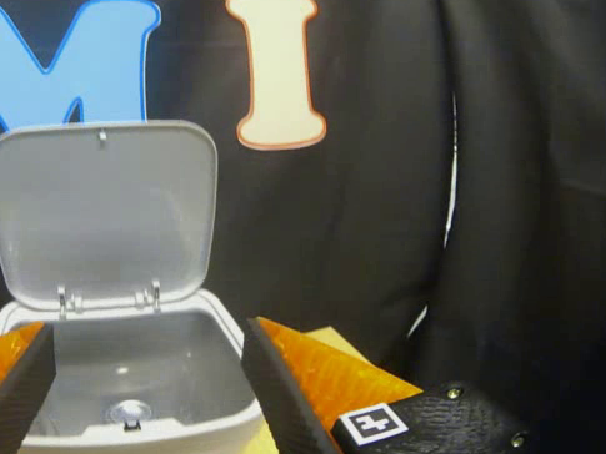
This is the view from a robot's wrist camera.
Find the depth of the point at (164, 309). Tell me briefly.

Roughly 0.358 meters from the viewpoint.

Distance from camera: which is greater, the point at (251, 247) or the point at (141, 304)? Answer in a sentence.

It would be the point at (251, 247).

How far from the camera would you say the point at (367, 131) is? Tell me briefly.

Estimated at 0.747 meters.

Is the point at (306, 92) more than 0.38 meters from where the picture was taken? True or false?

True

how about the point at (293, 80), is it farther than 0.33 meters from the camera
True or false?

True

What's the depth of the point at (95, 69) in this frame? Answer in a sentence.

The camera is 0.457 meters from the point at (95, 69).

